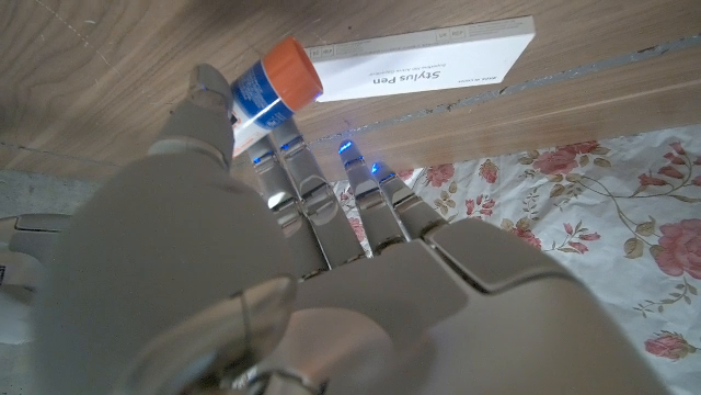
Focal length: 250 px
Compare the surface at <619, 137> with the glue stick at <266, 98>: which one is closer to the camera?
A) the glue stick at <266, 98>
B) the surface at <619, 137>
A

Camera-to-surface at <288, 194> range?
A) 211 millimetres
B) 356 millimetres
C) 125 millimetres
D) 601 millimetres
C

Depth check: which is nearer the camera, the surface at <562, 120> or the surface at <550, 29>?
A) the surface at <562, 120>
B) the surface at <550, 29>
B

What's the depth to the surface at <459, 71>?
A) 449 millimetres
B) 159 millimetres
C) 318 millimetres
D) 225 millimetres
D

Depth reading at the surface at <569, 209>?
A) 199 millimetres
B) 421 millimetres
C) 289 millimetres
B

